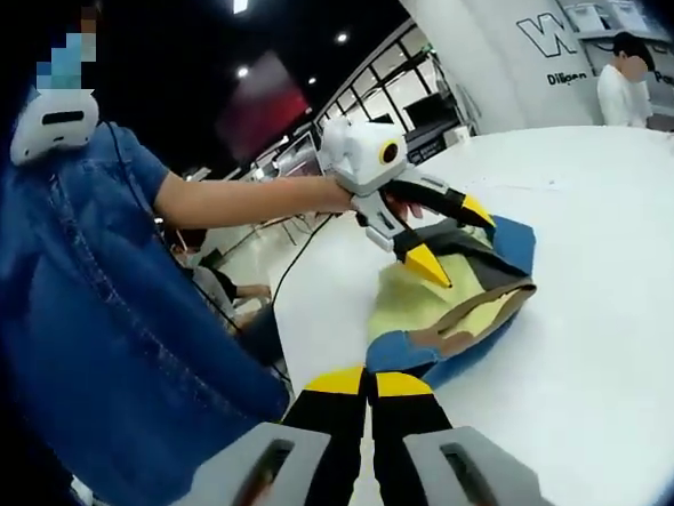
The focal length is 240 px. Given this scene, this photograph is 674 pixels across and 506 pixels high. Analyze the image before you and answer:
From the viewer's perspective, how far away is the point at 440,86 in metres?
2.03

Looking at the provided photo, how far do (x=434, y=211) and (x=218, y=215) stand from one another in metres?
0.29

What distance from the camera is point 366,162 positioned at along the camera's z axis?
9.22 inches

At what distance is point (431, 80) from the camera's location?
283.7 centimetres

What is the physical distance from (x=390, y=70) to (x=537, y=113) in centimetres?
278.5

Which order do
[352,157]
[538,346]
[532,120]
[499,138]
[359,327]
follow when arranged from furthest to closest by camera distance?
[532,120] → [499,138] → [359,327] → [352,157] → [538,346]

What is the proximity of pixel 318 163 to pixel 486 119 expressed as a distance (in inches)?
88.31

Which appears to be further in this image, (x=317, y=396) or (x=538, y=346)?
(x=538, y=346)

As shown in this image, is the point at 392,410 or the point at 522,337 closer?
the point at 392,410

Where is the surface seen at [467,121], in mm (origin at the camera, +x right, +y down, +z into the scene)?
(1386, -1455, 2071)

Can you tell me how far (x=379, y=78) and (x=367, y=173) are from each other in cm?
468.0

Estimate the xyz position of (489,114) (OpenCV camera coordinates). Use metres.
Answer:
(1.596, -1.517, 1.905)

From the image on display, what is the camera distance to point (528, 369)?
0.15 meters

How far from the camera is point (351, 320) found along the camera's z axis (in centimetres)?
37.4

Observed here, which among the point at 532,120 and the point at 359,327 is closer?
the point at 359,327

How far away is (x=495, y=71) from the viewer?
1.50m

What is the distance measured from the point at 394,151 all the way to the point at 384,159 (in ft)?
0.05

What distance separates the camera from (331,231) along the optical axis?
86.4cm

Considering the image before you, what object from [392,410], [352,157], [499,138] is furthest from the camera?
[499,138]

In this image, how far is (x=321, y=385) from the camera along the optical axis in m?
0.09

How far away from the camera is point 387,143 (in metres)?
0.22

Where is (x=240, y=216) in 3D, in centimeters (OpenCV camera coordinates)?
(-14.0, -5.3, 32.8)

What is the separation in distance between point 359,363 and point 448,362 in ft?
0.38
